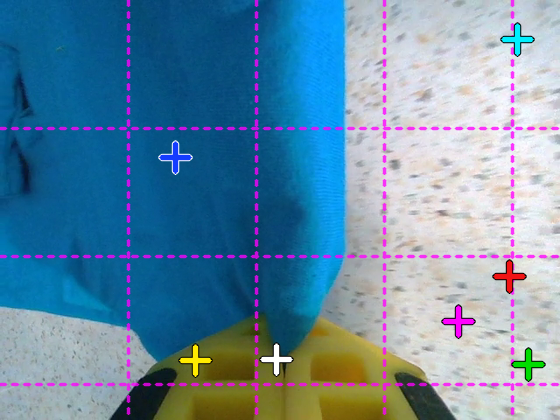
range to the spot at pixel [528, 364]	11 centimeters
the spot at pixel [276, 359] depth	7 centimeters
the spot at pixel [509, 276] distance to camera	11 centimeters
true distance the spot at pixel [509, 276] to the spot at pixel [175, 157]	13 centimeters
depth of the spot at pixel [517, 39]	10 centimeters
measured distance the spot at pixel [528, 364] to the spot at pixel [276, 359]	9 centimeters
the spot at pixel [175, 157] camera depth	14 centimeters
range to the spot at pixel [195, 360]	7 centimeters
